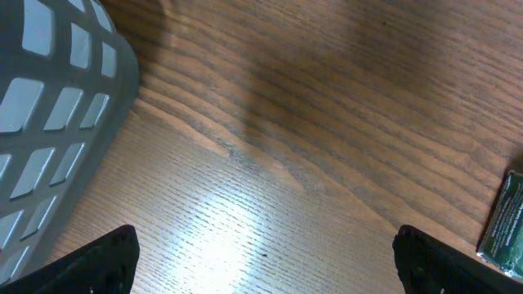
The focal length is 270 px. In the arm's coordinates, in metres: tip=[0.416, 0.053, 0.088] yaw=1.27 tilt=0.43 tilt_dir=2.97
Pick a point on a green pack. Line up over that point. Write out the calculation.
Green pack: pixel (500, 250)
Spot straight below the gripper: (270, 190)
Offset right in the picture: about 0.150 m
Offset up in the picture: about -0.034 m
Picture right, in the arm's axes = (cos(yaw), sin(yaw)) = (cos(1.27), sin(1.27)) = (0.296, 0.955)
Picture up, in the arm's axes = (-sin(yaw), cos(yaw)) = (-0.955, 0.296)
Move = offset right * picture right + offset up * picture up = 0.150 * (0.296, 0.955) + (-0.034) * (-0.955, 0.296) = (0.077, 0.133) m
Target = tip + move = (0.416, 0.053) + (0.077, 0.133) = (0.493, 0.186) m
Distance to move = sqrt(0.077^2 + 0.133^2) = 0.154 m
Lined up before the move (within 0.02 m)? 0.154 >= 0.02, so no
